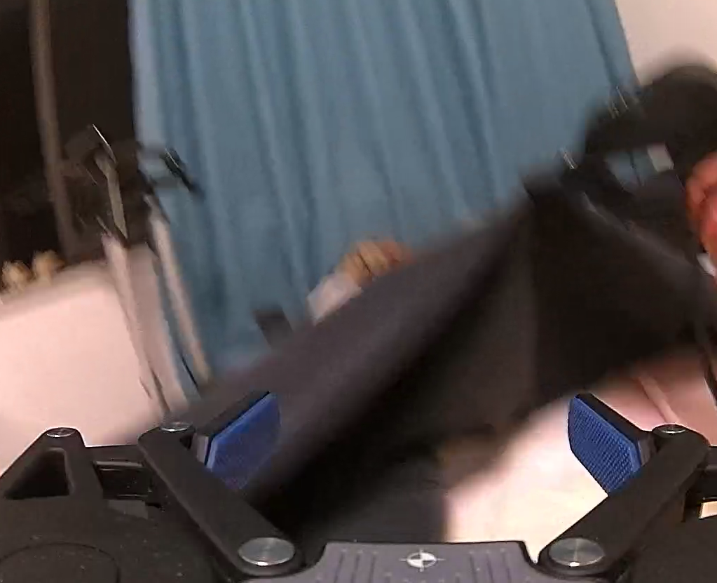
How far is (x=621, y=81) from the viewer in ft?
5.635

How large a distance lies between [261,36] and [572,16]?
1127 mm

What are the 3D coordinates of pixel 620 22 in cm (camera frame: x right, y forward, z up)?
(99.2, 167.9, 105.1)

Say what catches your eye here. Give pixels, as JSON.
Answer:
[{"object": "dark grey garment", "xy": [485, 324]}]

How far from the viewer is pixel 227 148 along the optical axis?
149.0cm

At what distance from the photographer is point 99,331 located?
1.516m

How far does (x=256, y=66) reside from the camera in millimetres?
1465

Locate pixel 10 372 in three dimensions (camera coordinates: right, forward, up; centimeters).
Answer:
(-116.8, 146.8, -27.3)

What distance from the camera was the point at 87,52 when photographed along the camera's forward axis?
4.937ft

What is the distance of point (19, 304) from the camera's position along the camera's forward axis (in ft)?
4.797

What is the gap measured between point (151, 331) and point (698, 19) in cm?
193.4

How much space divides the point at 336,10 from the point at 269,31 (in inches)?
8.77

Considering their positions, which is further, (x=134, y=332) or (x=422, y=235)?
(x=422, y=235)

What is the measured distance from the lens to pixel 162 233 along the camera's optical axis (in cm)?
118.5

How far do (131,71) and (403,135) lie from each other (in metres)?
0.940

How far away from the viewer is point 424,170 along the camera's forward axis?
5.343ft
